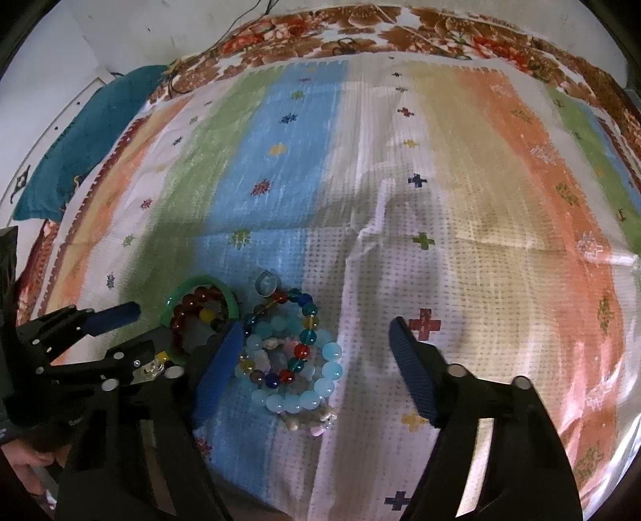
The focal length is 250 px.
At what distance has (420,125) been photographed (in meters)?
0.22

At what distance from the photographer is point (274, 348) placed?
155mm

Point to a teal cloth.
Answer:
(80, 132)

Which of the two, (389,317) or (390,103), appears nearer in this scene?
(389,317)

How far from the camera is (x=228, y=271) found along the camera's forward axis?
0.19 m

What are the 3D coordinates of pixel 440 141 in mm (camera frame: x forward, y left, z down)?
(203, -119, -119)

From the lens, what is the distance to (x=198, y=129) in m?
0.31

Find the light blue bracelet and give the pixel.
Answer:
[296, 400]

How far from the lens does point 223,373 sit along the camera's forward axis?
84 mm

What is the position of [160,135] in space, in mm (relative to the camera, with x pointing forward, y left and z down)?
(352, 306, -242)

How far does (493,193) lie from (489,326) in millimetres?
114

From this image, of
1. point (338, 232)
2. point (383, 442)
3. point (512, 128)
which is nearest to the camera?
point (383, 442)

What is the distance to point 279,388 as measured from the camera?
0.449 feet

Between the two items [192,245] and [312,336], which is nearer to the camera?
[312,336]

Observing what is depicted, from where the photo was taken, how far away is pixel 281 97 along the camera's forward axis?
0.977 feet

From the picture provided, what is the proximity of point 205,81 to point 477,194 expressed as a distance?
2.104ft

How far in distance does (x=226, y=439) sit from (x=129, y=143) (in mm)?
638

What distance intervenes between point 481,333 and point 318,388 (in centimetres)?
10.6

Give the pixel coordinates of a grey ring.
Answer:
[266,282]

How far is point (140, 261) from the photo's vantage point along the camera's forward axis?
22.3 cm
